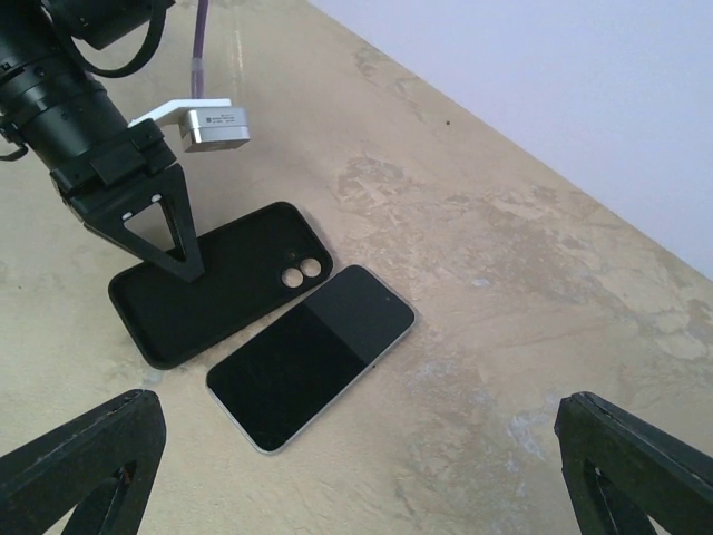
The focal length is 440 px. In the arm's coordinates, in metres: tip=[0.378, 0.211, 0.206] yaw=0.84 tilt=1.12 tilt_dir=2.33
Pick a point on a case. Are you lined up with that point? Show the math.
Case: pixel (217, 284)
Going straight down, the gripper lands at: (307, 527)
Offset right in the image ≈ -0.080 m
Offset up in the image ≈ 0.155 m
Image right, in the arm's axes = (cos(yaw), sin(yaw)) = (cos(0.84), sin(0.84)) = (0.667, 0.745)
Image up, in the arm's axes = (-sin(yaw), cos(yaw)) = (-0.745, 0.667)
Move = offset right × image right + offset up × image up = -0.080 × (0.667, 0.745) + 0.155 × (-0.745, 0.667) = (-0.169, 0.044) m
Target = tip + move = (0.378, 0.211) + (-0.169, 0.044) = (0.209, 0.255) m
Length of the move = √((-0.169)² + 0.044²) = 0.175 m
Lined up (within 0.02 m)? 0.175 ≥ 0.02, so no
